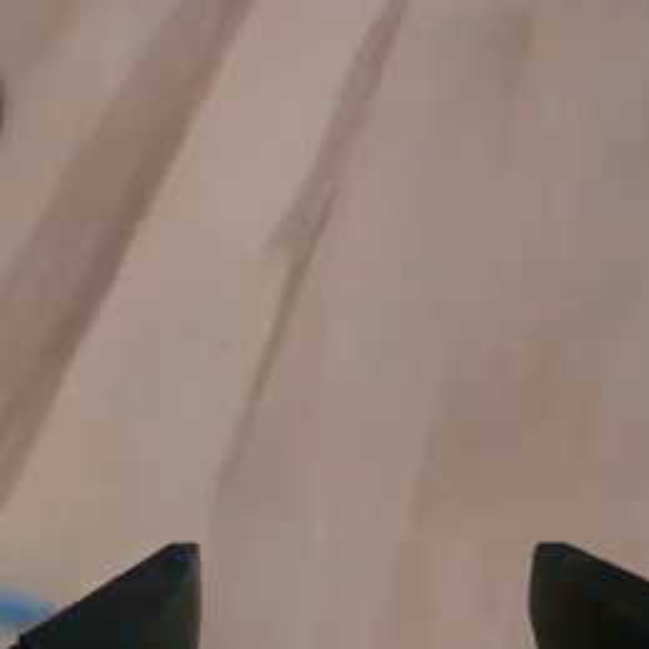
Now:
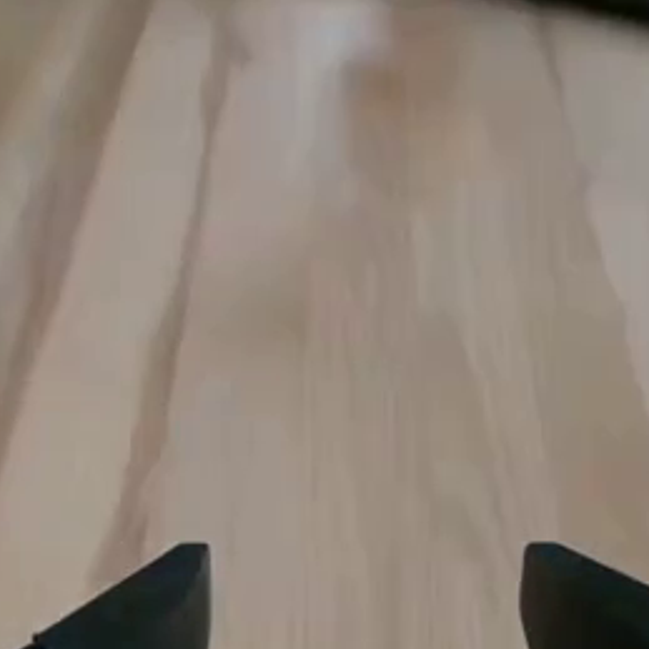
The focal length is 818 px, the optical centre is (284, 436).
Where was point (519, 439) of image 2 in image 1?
out of view
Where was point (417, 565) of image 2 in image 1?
[591, 324]
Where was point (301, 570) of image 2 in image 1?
[477, 295]
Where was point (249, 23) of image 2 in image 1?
out of view
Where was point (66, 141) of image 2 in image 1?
out of view
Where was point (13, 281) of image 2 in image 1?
out of view
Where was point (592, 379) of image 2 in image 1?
out of view
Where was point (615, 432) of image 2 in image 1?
out of view
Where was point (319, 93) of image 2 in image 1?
out of view
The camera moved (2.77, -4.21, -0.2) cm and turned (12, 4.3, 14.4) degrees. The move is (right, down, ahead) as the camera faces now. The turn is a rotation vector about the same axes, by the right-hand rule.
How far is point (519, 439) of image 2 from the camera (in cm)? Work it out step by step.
Match in image 1: out of view, so can't triangulate
Depth by eye ~ 29.9 cm
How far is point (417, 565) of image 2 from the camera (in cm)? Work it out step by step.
Match in image 1: (591, 324)
Lens distortion: small
Corrected for the turn = (591, 324) rotated by (-12, -4.3, -14.4) degrees = (504, 433)
Disparity in y = 433 - 565 = -132 px
Pixels from centre = 433 - 436 = -3 px
Depth = (focal length * move down - pixels from centre * move ahead) / disparity = (818 * (-4.21) - (-3) * (-0.2)) / (-132) = (-3443.78 - 0.6) / (-132) = -3444.38 / (-132) = 26.1 cm
